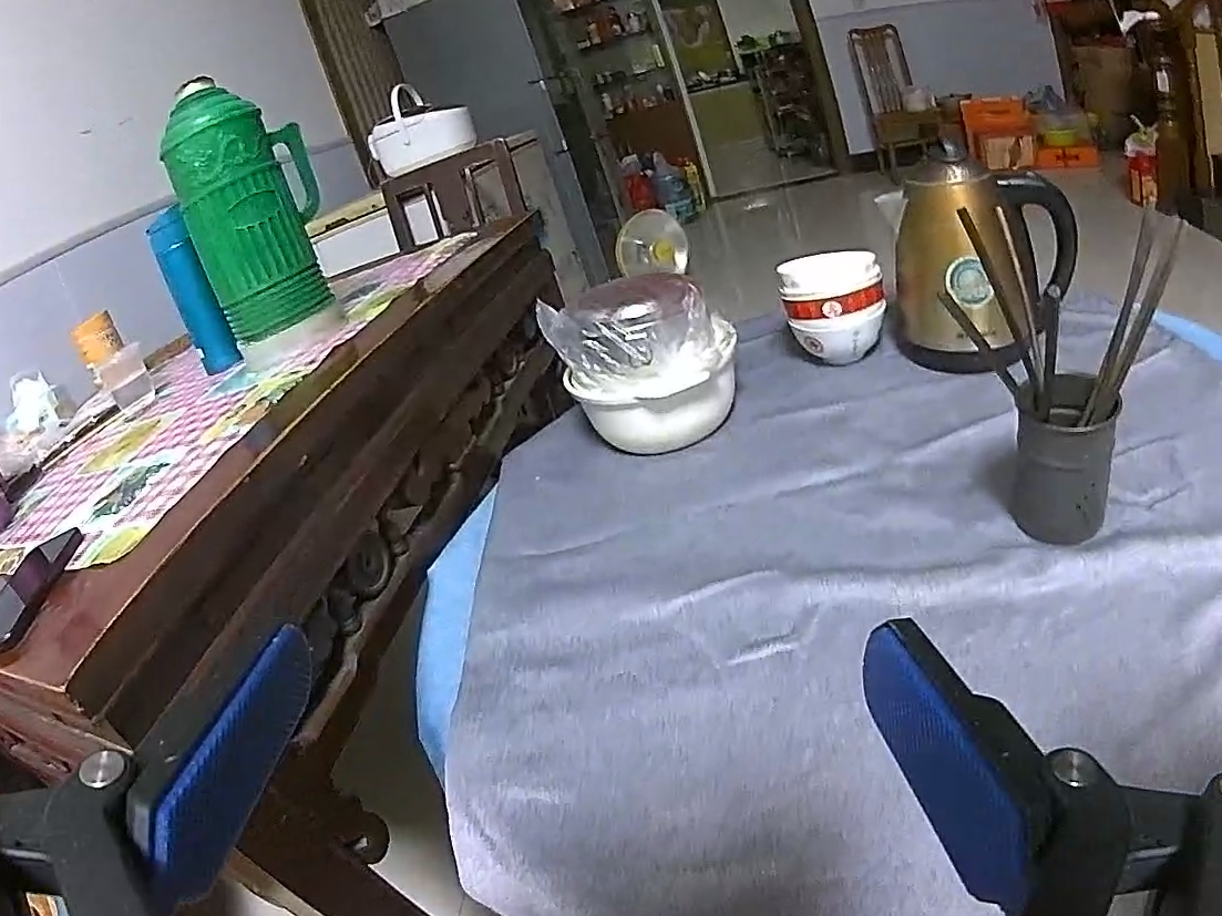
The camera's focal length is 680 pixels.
<question>Suppose another picture is butted against this photo's left edge. Is the green thermos nearer that shared border than the opposite edge?
[1] yes [2] no</question>
<answer>1</answer>
<question>Scanning the photo from right to left, which object comes up first: the plastic-wrapped lid or the green thermos?
[1] the plastic-wrapped lid [2] the green thermos</question>
<answer>1</answer>
